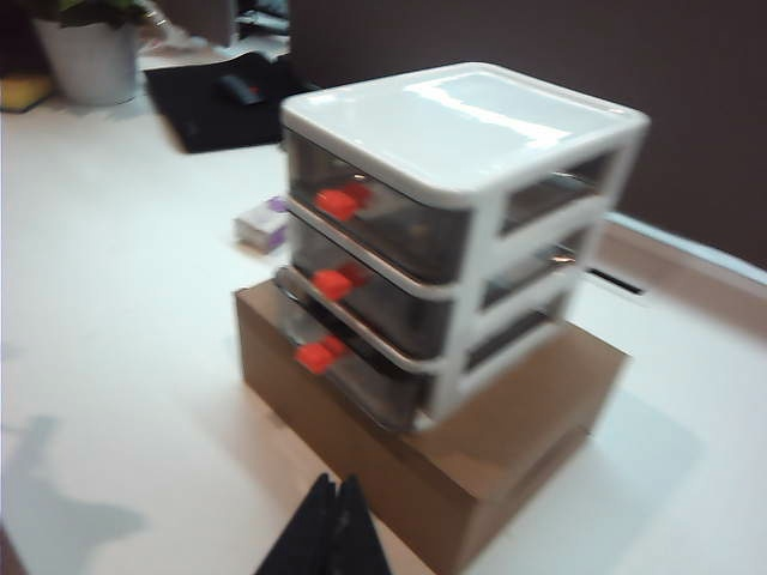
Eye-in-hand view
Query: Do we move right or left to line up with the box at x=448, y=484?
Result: right
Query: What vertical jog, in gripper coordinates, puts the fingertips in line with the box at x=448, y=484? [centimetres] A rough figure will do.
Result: down by 16 centimetres
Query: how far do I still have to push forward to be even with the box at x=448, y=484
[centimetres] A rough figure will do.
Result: about 13 centimetres
